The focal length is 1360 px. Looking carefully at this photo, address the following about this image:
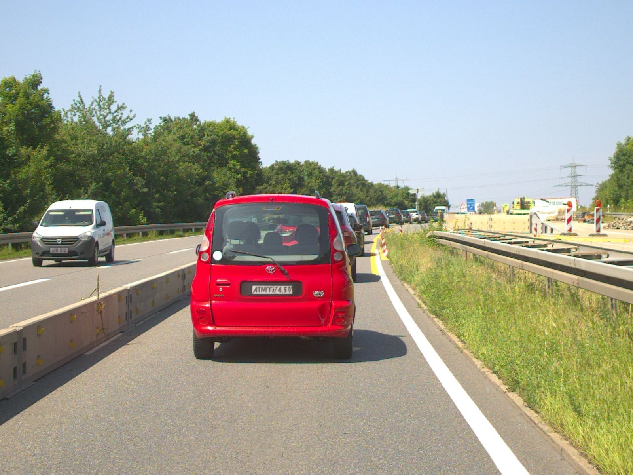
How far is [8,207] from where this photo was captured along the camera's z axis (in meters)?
52.8

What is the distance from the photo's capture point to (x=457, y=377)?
12.3 meters

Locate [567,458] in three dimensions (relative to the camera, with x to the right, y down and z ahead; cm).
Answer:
(154, 134, 832)

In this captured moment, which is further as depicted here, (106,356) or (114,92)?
(114,92)

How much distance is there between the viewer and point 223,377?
12.3m

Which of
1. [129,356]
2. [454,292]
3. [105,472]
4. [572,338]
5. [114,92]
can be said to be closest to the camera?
[105,472]

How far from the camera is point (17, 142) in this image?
5480cm

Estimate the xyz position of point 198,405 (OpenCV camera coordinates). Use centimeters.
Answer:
(-92, 129, 1051)

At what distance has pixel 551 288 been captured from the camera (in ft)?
56.6

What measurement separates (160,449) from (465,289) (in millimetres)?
12345

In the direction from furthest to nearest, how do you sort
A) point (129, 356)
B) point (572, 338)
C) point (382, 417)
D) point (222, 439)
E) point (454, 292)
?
point (454, 292) > point (129, 356) > point (572, 338) > point (382, 417) > point (222, 439)

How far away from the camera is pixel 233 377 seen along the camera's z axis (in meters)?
12.2

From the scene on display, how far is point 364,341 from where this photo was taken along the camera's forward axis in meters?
15.6

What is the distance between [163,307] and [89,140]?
5340cm

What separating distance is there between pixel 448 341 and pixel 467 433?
6433mm

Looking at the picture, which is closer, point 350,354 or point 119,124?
point 350,354

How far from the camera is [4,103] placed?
6581cm

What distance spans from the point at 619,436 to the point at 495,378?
15.9 ft

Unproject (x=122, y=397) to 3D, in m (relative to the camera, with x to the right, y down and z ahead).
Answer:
(-1.57, 1.29, 10.97)

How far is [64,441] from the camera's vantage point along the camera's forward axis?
8828 millimetres

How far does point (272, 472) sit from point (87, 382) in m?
4.40

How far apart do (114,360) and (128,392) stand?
2.26 metres

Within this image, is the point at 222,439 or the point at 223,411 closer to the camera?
the point at 222,439
